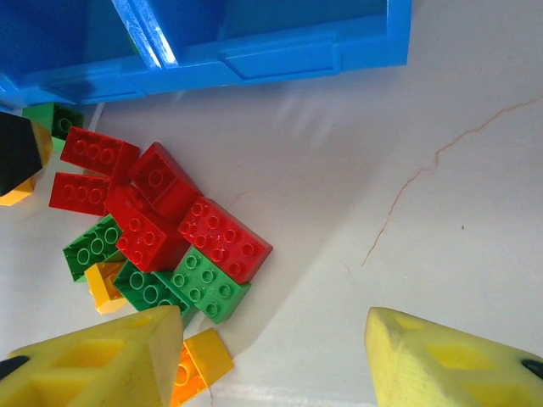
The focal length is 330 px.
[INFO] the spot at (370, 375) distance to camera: 8 inches
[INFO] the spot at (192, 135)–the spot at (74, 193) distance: 4 inches
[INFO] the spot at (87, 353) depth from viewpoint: 3 inches
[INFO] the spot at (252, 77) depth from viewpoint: 9 inches
